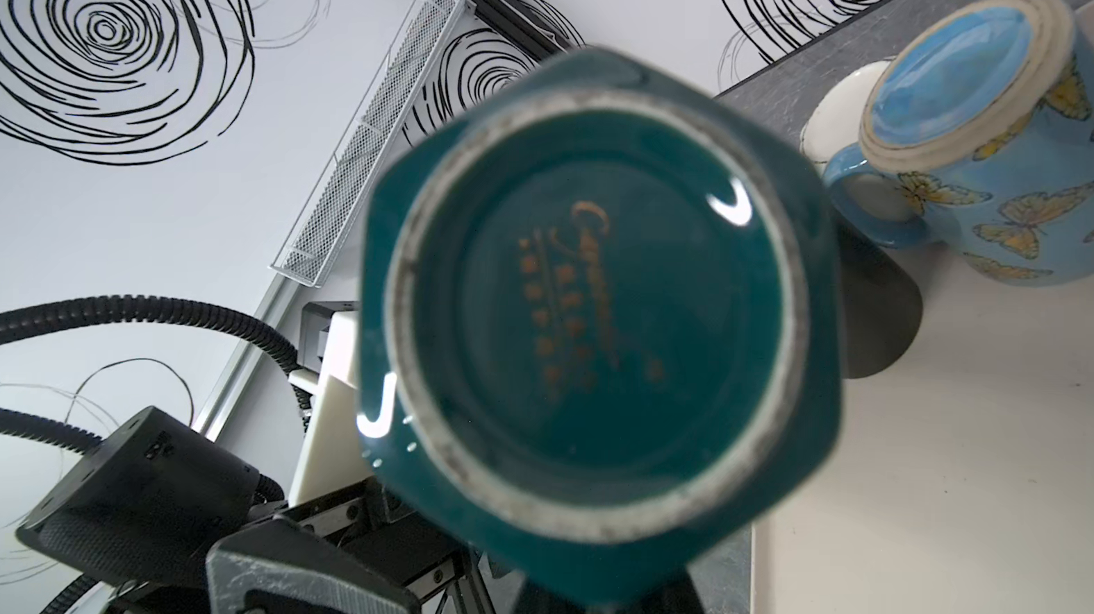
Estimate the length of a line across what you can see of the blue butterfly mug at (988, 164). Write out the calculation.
Actual span ≈ 13.4 cm
Edge pixels: (912, 43), (1062, 283)
Span in pixels = sqrt((1062 - 912)^2 + (283 - 43)^2) = 283 px
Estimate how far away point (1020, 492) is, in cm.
21.5
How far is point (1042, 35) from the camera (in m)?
0.179
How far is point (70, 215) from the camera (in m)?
0.543
